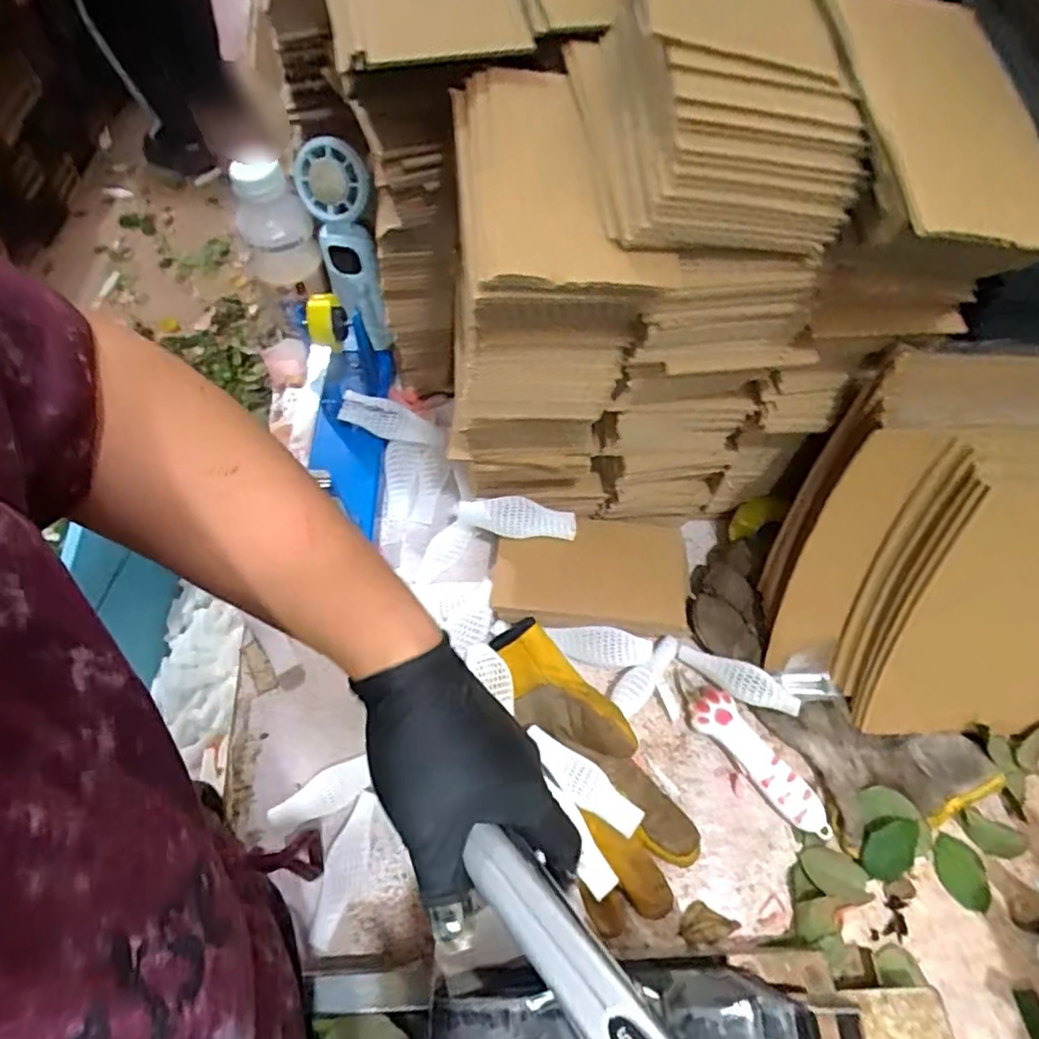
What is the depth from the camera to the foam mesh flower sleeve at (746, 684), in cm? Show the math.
Opposite edges: (677, 650), (800, 708)
True size across the line of sight ~ 9.8 cm
Size in the image = sqrt((800 - 677)**2 + (708 - 650)**2) = 136 px
Focal length ~ 630 px
Depth = focal length * true size / size in the image = 630 * 9.8 / 136 = 45.4 cm
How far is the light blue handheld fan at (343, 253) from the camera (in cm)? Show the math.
Opposite edges: (314, 137), (389, 350)
True size across the line of sight ~ 21.2 cm
Size in the image = sqrt((389 - 314)**2 + (350 - 137)**2) = 226 px
Depth = focal length * true size / size in the image = 630 * 21.2 / 226 = 59.1 cm
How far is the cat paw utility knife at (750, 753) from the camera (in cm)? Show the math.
Opposite edges: (691, 693), (831, 836)
True size across the line of sight ~ 14.0 cm
Size in the image = sqrt((831 - 691)**2 + (836 - 693)**2) = 200 px
Depth = focal length * true size / size in the image = 630 * 14.0 / 200 = 44.1 cm
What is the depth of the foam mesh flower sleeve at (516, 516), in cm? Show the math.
Opposite edges: (456, 517), (576, 519)
True size across the line of sight ~ 9.2 cm
Size in the image = sqrt((576 - 456)**2 + (519 - 517)**2) = 120 px
Depth = focal length * true size / size in the image = 630 * 9.2 / 120 = 48.3 cm
